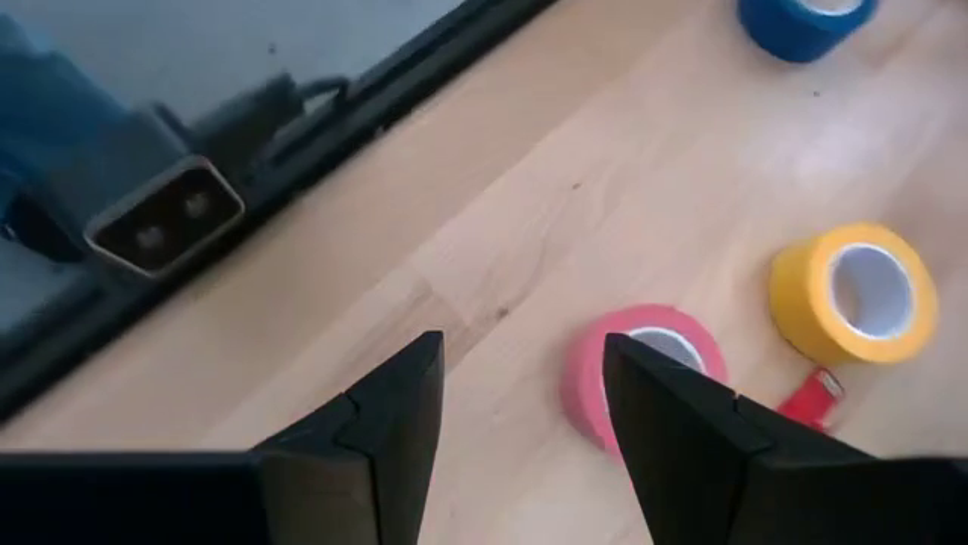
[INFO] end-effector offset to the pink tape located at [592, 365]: right 0.031 m; down 0.042 m; forward 0.066 m
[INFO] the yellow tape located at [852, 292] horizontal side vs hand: right
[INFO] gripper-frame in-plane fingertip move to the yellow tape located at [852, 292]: right 0.164 m; down 0.034 m
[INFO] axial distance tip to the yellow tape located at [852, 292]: 0.117 m
